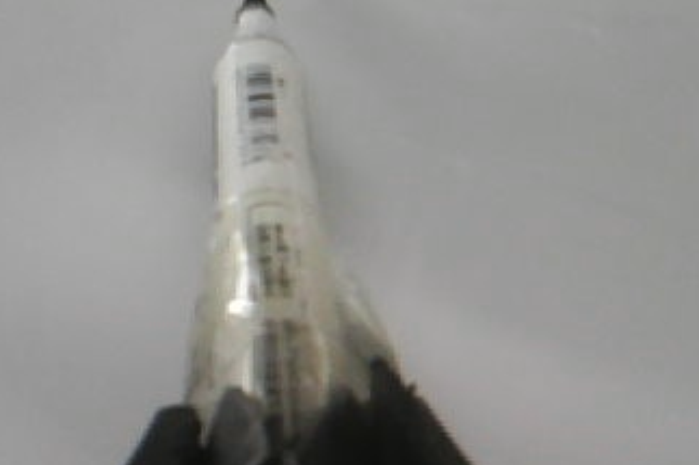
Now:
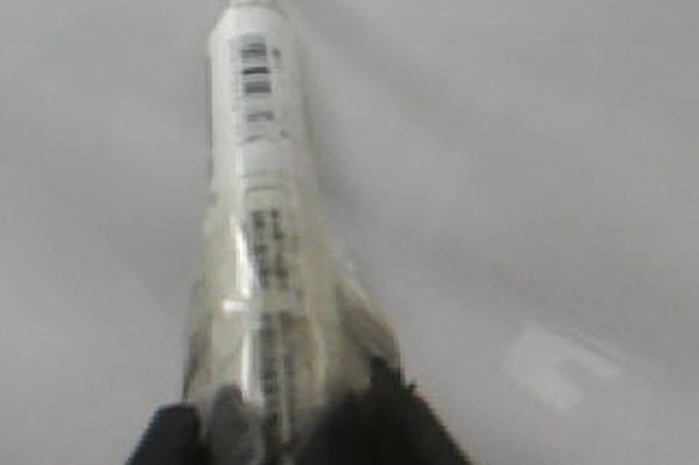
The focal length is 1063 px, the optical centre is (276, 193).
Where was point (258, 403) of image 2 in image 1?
moved
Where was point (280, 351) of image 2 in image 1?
moved
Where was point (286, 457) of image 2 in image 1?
on the gripper
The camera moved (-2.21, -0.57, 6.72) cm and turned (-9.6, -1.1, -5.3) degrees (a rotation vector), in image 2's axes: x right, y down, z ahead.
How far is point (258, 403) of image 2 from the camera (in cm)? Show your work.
Match in image 1: it moved, so can't triangulate
Depth by eye ≈ 11.1 cm
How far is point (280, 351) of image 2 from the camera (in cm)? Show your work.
Match in image 1: it moved, so can't triangulate
Depth by eye ≈ 11.6 cm
